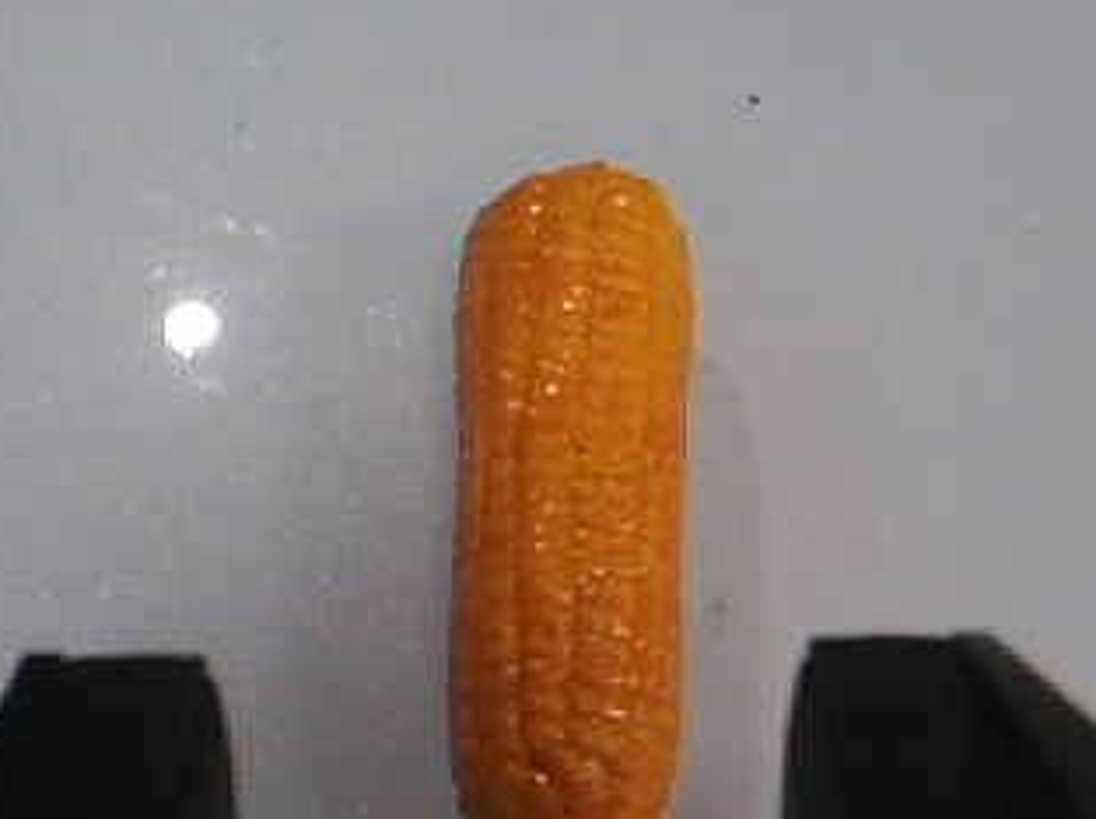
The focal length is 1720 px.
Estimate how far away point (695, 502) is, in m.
0.326
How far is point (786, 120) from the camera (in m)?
0.370
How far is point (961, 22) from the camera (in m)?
0.380
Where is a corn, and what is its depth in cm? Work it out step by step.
Location: (576, 309)
Opposite edges: (458, 548), (678, 553)
Apparent span = √((678 − 458)² + (553 − 548)²) = 220 px
Physical span ≈ 3.6 cm
Depth = focal length × physical span / apparent span = 1720 × 3.6 / 220 = 28.1 cm
